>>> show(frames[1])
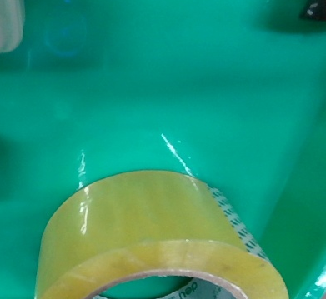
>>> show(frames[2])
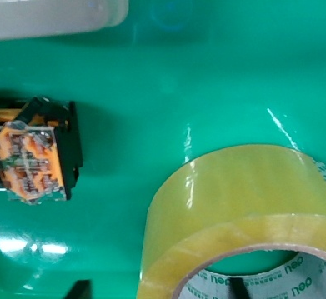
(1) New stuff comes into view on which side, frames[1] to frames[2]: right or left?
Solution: Left.
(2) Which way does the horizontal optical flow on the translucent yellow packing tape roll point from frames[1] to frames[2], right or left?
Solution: Right.
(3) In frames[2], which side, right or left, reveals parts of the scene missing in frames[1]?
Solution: Left.
